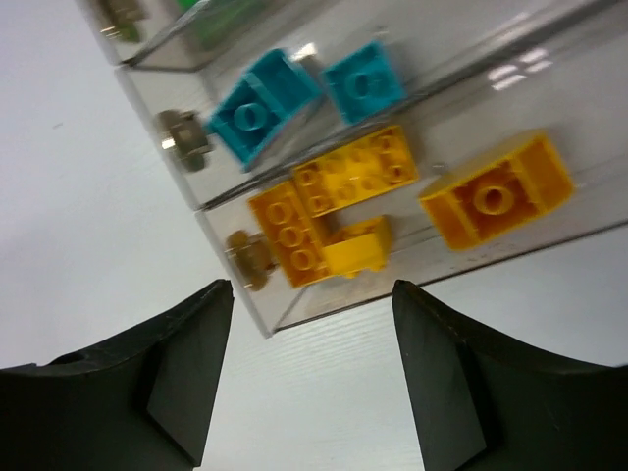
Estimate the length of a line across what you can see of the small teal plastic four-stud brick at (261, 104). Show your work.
Actual size ≈ 5.6 cm
Opposite edges: (224, 143), (300, 65)
Size in pixels = sqrt((300 - 224)^2 + (143 - 65)^2) = 109 px
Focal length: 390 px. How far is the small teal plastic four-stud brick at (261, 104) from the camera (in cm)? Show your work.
Depth = focal length * actual size / size in pixels = 390 * 5.6 / 109 = 20.0 cm
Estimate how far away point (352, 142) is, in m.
0.200
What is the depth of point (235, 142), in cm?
20.2
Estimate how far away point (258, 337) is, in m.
0.299
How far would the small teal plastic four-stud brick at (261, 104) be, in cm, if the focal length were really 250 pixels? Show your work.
Depth = focal length * actual size / size in pixels = 250 * 5.6 / 109 = 12.8 cm
